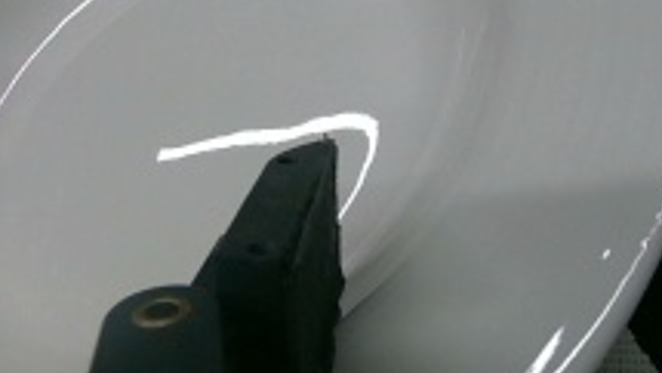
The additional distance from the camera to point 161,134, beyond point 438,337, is 8.1 centimeters.
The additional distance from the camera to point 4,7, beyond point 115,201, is 3.6 centimeters.
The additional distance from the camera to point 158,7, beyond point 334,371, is 9.9 centimeters.
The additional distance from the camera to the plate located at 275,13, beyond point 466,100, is 5.8 centimeters.
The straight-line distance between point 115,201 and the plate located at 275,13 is 5.7 centimeters.
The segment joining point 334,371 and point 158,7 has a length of 12.8 centimeters.
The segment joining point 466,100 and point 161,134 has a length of 7.8 centimeters.
